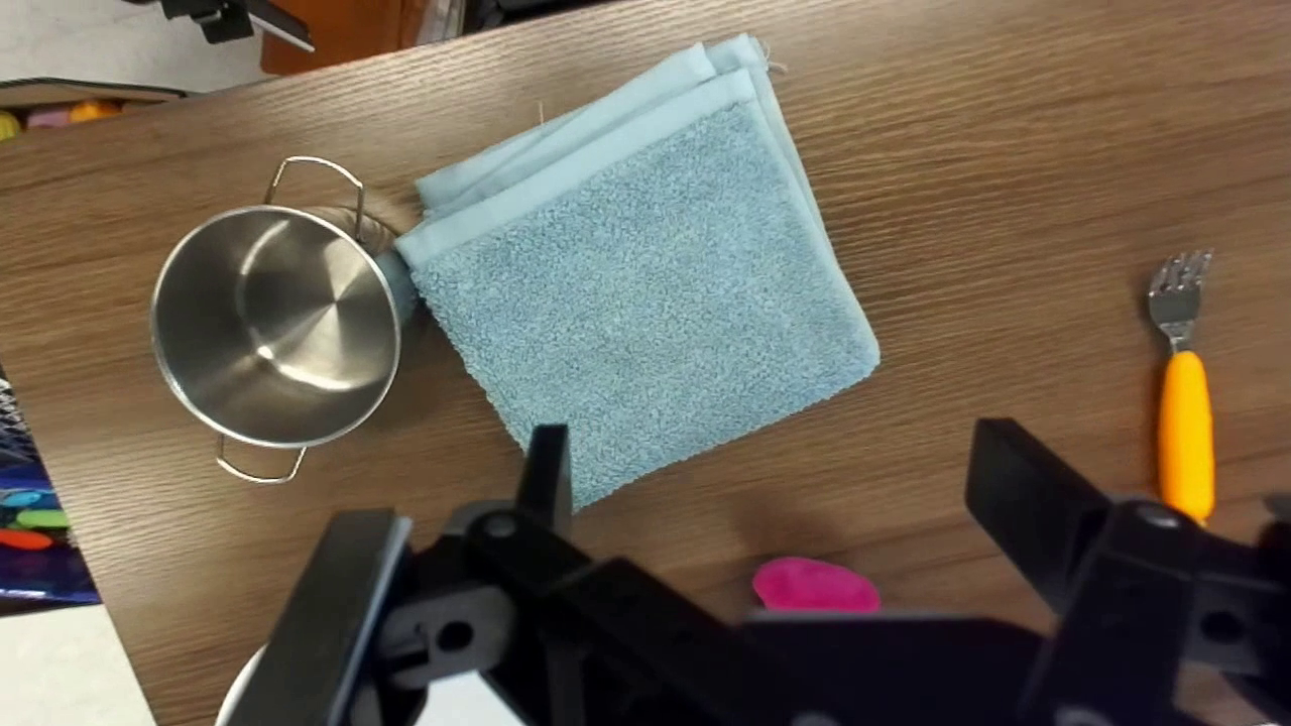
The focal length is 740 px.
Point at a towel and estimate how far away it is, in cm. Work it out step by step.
Location: (646, 303)
Opposite edges: (564, 114), (721, 443)
Apparent size = sqrt((721 - 564)^2 + (443 - 114)^2) = 365 px
Actual size: about 17.1 cm
Depth = focal length * actual size / apparent size = 740 * 17.1 / 365 = 34.7 cm
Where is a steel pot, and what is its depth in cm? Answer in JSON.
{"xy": [281, 334], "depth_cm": 36.2}
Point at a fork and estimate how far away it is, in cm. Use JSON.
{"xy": [1185, 434], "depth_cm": 37.3}
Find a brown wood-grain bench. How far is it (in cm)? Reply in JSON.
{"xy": [1009, 150], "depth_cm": 34.9}
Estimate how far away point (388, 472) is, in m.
0.382
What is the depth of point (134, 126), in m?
0.337
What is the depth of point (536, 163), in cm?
33.3
